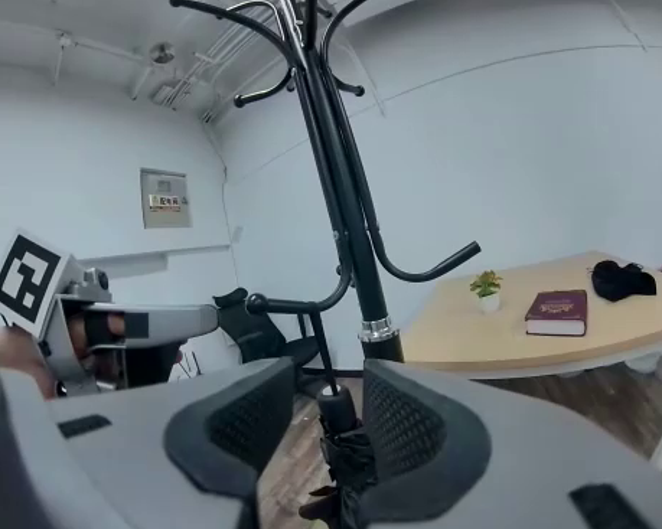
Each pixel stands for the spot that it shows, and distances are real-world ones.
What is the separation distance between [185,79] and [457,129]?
2.379 m

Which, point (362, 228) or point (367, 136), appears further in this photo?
point (367, 136)

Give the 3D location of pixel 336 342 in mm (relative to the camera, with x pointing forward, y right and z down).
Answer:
(1758, 47, 649)

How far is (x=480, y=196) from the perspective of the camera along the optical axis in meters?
1.168

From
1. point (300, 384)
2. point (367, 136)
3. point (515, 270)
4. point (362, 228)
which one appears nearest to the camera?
point (362, 228)

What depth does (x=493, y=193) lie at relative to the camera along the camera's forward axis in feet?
3.697

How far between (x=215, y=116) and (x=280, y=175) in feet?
4.367

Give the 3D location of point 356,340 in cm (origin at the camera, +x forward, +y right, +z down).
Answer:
(168.0, 20.6, 61.1)

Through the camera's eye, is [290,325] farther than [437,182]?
Yes

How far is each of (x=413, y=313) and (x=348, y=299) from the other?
496mm

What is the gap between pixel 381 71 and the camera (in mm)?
1311

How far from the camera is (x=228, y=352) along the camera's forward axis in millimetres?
1911

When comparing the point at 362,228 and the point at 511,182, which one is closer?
the point at 362,228

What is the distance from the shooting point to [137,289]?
1369 mm

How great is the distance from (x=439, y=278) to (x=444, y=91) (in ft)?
4.300

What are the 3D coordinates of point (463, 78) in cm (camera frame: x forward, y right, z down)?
(107.4, 91.9, -128.1)

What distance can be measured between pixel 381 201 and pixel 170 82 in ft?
7.421

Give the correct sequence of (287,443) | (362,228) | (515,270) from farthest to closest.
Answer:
(287,443)
(515,270)
(362,228)

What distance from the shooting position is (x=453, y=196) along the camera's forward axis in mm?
1248

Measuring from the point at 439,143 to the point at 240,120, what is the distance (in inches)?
79.25

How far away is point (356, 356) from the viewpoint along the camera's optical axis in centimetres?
169.6

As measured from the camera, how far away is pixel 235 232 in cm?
214.4

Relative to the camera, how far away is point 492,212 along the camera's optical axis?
1.147 metres
